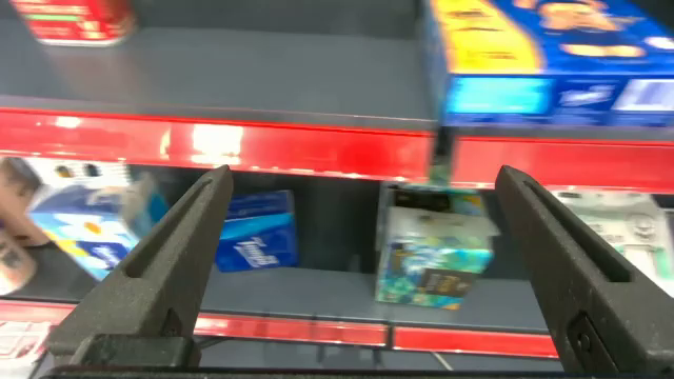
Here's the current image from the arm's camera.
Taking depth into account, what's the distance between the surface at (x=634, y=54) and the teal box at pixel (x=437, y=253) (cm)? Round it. 29 centimetres
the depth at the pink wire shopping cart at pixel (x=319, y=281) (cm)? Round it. not in view
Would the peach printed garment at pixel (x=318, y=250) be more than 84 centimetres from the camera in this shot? not found
